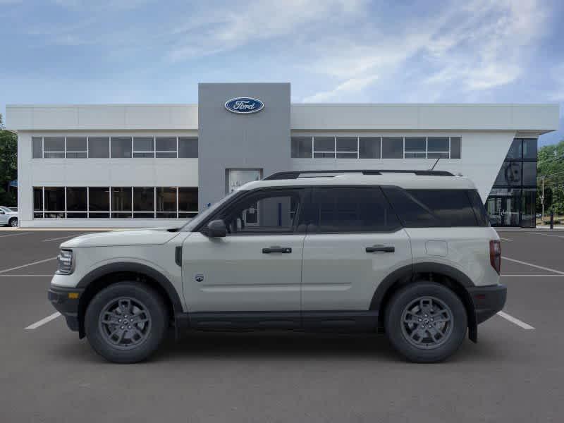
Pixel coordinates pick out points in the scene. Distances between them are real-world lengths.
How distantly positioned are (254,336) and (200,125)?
2495 cm

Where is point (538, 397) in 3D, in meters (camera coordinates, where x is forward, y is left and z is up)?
(4.08, -2.02, -1.47)

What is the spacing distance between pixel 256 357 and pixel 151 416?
1.66 metres

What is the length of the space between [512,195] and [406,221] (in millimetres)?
31775

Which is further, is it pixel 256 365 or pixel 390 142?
pixel 390 142

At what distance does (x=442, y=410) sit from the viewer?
3.83 m

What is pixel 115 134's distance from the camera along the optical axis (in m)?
32.9

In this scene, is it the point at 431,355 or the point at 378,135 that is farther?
the point at 378,135

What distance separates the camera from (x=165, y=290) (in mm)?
5086

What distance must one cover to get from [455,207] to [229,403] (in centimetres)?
287

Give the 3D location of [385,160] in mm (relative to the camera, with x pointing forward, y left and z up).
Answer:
(32469, -6521, 3205)

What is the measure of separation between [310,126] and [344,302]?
91.1ft

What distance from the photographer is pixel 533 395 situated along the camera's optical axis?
4.13 m

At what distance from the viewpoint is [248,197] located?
5242 millimetres

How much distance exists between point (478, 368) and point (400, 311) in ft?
2.89

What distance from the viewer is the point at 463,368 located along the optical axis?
4879 mm

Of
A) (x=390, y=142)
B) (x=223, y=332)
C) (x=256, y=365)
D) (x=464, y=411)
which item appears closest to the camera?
(x=464, y=411)

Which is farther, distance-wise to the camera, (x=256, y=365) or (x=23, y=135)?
(x=23, y=135)

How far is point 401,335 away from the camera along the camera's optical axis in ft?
16.3

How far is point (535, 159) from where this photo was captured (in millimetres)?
33938

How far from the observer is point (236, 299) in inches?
195

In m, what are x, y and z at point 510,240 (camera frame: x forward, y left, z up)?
(23.53, -10.40, -1.30)

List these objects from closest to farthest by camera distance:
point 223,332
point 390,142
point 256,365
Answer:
point 256,365 → point 223,332 → point 390,142
